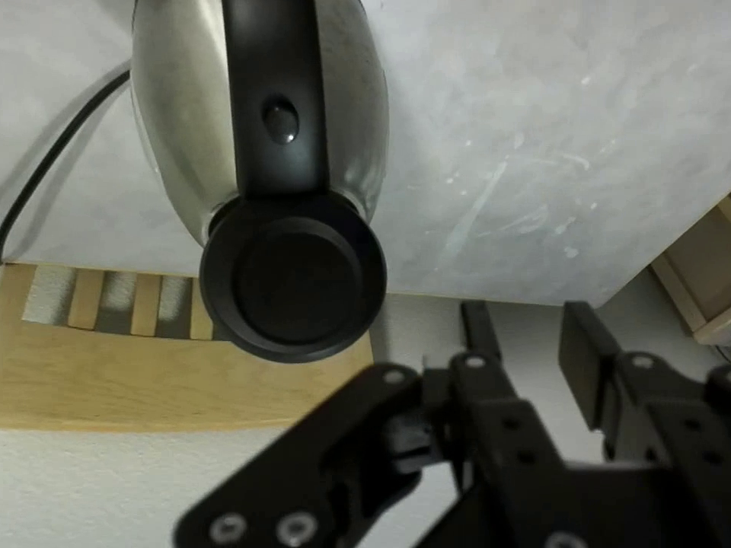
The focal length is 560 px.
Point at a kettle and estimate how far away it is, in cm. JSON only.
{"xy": [262, 96], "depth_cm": 22.3}
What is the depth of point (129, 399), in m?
0.603
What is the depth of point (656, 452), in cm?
9.9
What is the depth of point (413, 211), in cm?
64.4
